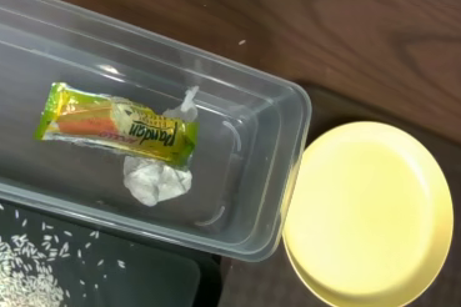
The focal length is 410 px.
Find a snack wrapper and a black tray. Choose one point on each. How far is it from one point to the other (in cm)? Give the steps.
Snack wrapper: pixel (86, 119), depth ≈ 33.6 cm
Black tray: pixel (193, 285), depth ≈ 37.8 cm
Gap across the image ≈ 17.2 cm
Depth gap = 37.8 - 33.6 = 4.2 cm
Straight-line distance = sqrt(gap across the image^2 + depth gap^2) = sqrt(17.2^2 + 4.2^2) = 17.7 cm
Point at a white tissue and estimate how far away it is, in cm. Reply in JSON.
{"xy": [156, 182], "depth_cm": 35.0}
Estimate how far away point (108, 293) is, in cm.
36.4
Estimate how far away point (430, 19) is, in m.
0.439
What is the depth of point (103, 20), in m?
0.296
